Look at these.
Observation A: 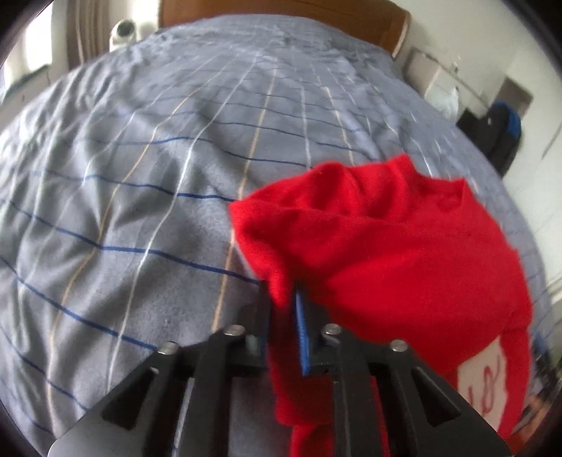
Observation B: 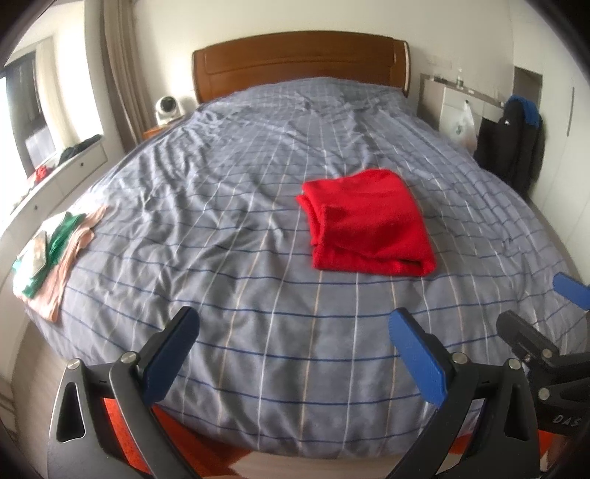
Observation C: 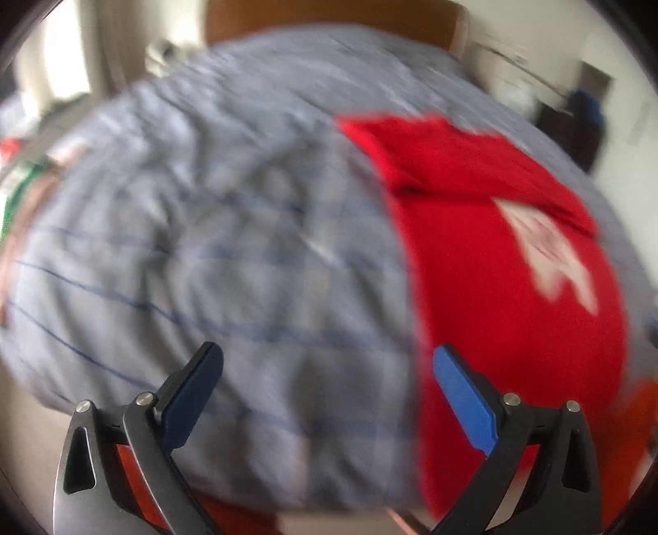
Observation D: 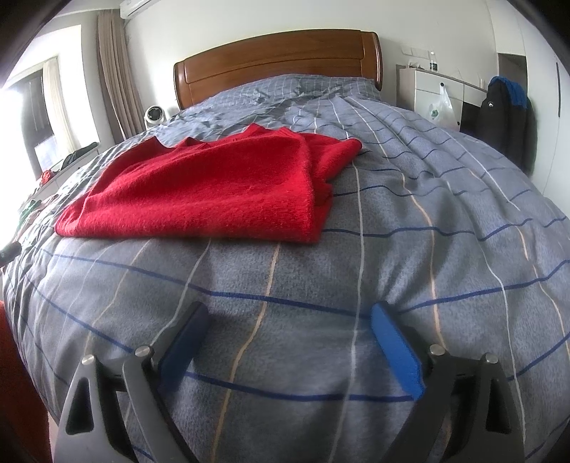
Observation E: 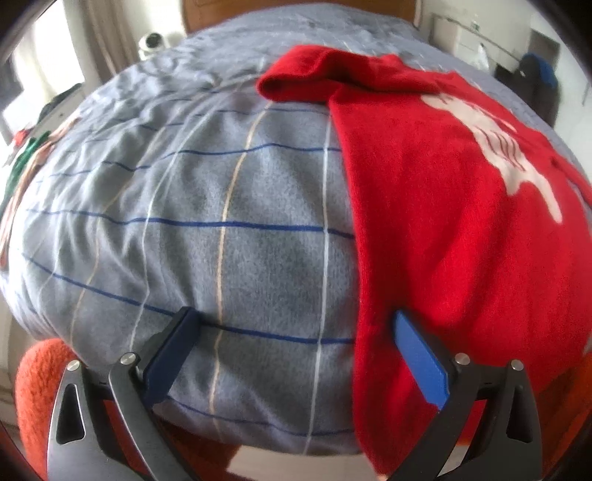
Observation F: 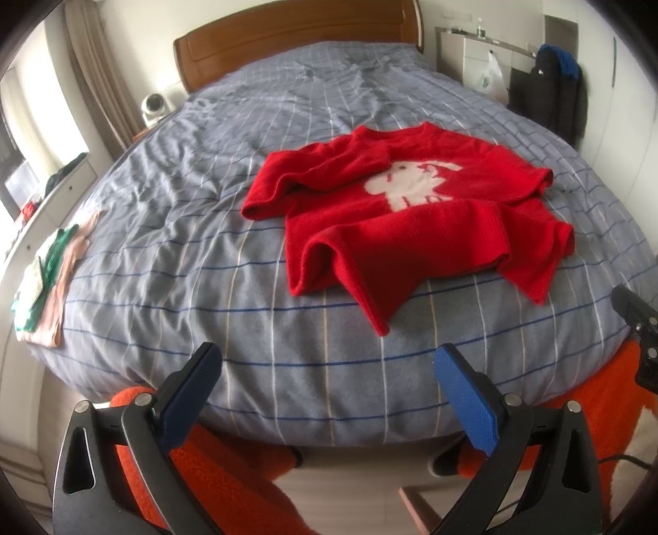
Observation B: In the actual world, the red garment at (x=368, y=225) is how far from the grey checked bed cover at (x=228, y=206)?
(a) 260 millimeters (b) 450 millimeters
(a)
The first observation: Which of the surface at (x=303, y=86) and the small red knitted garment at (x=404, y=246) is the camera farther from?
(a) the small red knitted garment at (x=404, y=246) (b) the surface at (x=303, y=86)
(b)
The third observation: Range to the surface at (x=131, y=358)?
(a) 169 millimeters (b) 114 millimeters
(b)
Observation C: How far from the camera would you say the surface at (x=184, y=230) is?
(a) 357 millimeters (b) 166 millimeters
(b)
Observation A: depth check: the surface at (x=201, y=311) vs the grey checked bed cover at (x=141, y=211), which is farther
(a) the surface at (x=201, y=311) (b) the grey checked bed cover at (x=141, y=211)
(b)
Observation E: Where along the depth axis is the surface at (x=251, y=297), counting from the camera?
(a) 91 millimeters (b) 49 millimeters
(a)
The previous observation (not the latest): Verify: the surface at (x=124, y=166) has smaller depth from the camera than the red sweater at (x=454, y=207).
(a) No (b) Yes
(a)
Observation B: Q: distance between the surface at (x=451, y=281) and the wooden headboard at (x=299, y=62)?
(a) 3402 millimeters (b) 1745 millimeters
(b)
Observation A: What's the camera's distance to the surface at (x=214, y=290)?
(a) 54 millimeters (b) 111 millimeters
(b)
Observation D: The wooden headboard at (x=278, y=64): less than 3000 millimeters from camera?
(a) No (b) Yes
(b)
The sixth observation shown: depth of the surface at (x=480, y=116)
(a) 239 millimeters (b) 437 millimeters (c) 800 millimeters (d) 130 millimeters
(b)
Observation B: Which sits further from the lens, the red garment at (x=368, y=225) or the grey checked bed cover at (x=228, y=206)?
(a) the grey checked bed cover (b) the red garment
(a)
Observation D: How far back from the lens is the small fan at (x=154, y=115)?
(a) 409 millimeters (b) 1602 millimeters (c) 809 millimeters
(b)
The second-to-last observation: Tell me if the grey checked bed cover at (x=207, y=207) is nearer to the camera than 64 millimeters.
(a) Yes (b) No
(b)
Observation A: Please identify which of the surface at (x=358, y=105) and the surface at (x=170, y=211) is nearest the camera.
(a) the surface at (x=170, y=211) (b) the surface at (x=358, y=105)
(a)
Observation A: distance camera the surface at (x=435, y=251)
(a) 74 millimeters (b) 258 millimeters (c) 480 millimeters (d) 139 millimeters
(d)
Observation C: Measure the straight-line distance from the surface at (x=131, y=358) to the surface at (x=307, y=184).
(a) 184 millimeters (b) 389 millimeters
(a)
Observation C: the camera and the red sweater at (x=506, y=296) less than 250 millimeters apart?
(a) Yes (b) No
(a)
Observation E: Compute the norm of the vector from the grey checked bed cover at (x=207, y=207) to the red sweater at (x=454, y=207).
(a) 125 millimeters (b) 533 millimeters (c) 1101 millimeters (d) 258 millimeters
(a)
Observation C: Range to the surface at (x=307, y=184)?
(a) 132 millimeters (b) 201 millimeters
(b)
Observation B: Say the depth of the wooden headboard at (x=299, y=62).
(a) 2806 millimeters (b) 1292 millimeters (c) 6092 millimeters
(b)
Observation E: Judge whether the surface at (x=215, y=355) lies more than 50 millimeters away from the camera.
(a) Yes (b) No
(a)
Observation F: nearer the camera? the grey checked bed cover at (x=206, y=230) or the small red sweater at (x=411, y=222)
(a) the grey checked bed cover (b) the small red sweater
(b)
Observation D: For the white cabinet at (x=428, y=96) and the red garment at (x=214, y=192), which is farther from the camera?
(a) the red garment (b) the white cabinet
(b)
